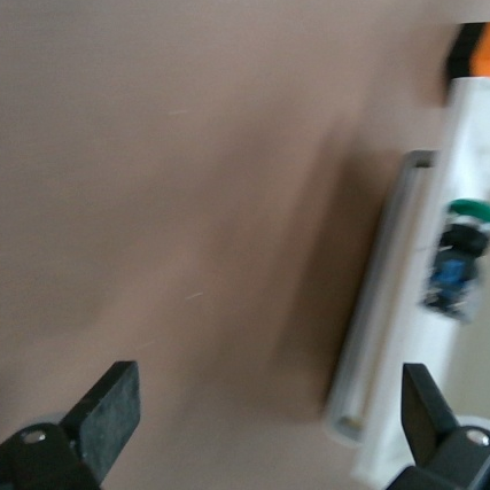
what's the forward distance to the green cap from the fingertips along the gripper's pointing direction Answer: 0.134 m along the approach axis.
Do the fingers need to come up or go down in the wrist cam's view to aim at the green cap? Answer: Go up.
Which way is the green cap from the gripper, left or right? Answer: Right, as far as I can tell.
